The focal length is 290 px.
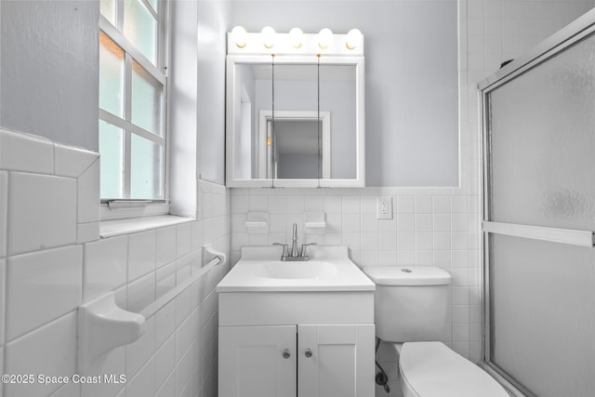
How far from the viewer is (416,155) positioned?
1.61 m

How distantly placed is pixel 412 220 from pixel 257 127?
986 millimetres

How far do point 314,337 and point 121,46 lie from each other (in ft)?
3.66

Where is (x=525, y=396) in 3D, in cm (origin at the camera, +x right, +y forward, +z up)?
(106, 133, -92)

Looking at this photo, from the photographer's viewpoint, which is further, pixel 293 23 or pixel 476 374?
pixel 293 23

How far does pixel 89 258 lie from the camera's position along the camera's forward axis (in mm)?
472

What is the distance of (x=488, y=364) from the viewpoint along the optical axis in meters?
1.53

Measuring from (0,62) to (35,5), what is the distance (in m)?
0.11

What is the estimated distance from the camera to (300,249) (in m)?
1.54

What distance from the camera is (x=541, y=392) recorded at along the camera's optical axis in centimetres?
127

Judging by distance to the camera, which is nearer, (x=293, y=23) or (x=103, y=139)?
(x=103, y=139)

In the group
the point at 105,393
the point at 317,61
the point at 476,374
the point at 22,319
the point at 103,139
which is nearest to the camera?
the point at 22,319

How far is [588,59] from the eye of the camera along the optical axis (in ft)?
3.45

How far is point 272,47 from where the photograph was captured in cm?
153

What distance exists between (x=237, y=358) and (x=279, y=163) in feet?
3.01

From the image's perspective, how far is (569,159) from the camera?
1.11 m

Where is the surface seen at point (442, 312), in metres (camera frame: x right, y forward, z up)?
(0.69, 1.35, -0.54)

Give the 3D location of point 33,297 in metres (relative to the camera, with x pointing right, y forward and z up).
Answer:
(-0.33, 0.36, -0.12)

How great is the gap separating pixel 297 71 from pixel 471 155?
107cm

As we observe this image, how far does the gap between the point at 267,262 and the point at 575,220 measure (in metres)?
1.29

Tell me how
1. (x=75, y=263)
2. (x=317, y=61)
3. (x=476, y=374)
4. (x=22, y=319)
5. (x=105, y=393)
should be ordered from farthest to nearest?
(x=317, y=61), (x=476, y=374), (x=105, y=393), (x=75, y=263), (x=22, y=319)

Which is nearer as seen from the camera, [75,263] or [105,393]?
[75,263]

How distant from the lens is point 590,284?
3.47 feet
